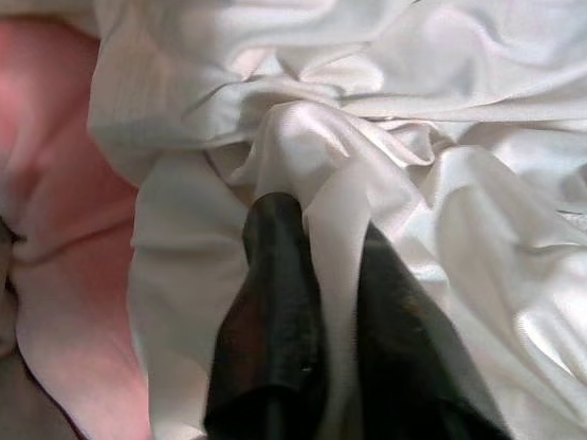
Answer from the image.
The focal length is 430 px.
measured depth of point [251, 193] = 11.2 centimeters
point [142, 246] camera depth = 11.4 centimeters
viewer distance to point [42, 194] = 14.1 centimeters
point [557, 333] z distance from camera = 11.8 centimeters
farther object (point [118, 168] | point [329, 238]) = Point [118, 168]
